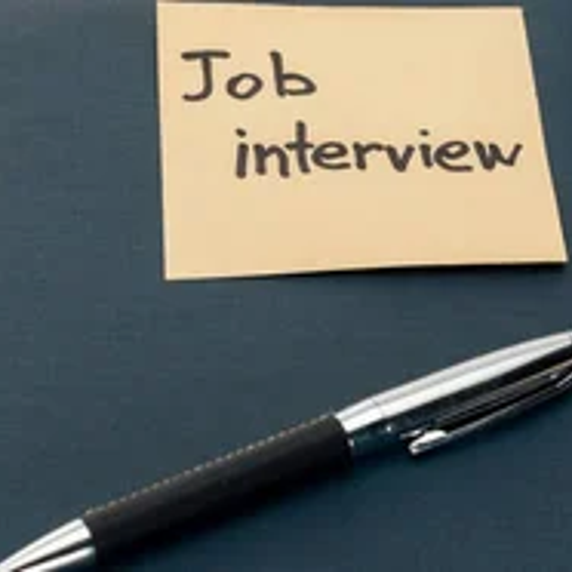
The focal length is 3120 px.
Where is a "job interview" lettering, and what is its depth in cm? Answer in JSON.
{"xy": [330, 149], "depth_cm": 68.6}
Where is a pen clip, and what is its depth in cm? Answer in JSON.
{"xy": [493, 410], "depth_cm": 62.8}
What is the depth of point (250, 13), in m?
0.717
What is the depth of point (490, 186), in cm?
67.9
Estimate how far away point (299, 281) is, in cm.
65.6
